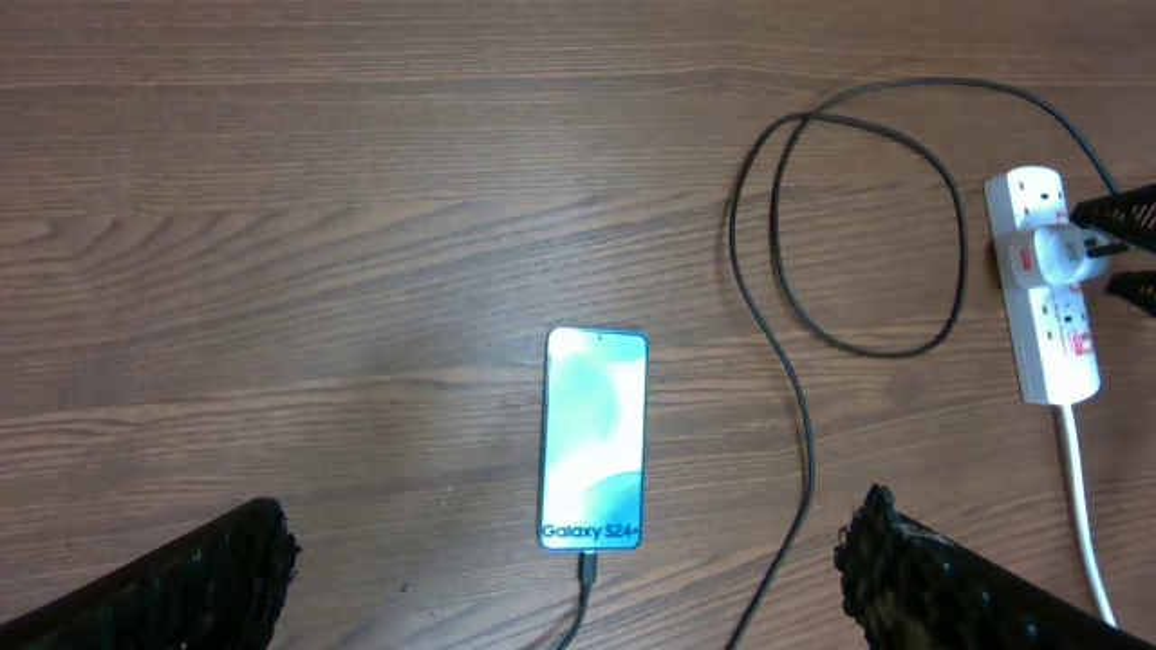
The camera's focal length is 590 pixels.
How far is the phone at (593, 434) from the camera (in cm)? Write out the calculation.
True size ≈ 15.7 cm
Edge pixels: (589, 549), (597, 331)
Size in pixels = sqrt((597 - 589)^2 + (549 - 331)^2) = 218 px
Distance from the camera = focal length * true size / size in pixels = 590 * 15.7 / 218 = 42.5 cm
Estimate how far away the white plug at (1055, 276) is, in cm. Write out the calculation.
True size ≈ 20.5 cm
Edge pixels: (1036, 166), (1078, 399)
Size in pixels = sqrt((1078 - 1036)^2 + (399 - 166)^2) = 237 px
Distance from the camera = focal length * true size / size in pixels = 590 * 20.5 / 237 = 51.0 cm
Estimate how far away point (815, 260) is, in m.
0.486
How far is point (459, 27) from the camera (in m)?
0.440
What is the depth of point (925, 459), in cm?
49.3
